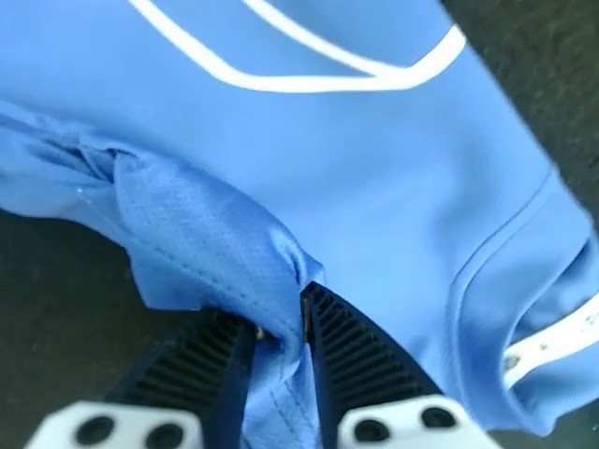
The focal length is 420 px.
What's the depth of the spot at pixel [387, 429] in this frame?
Approximately 75 mm.
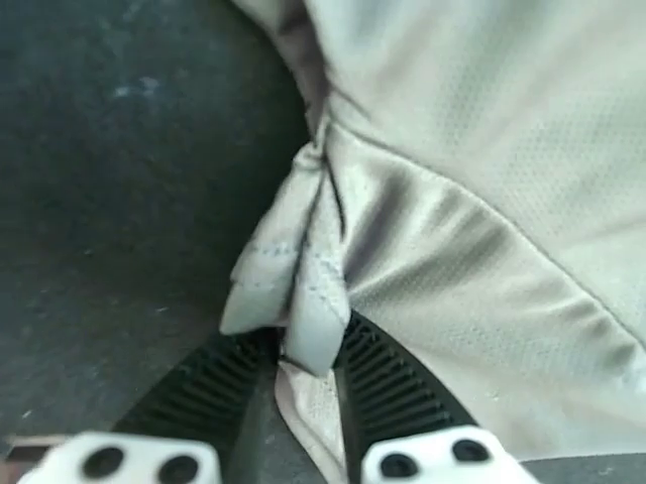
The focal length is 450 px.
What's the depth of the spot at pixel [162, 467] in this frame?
Approximately 70 mm.
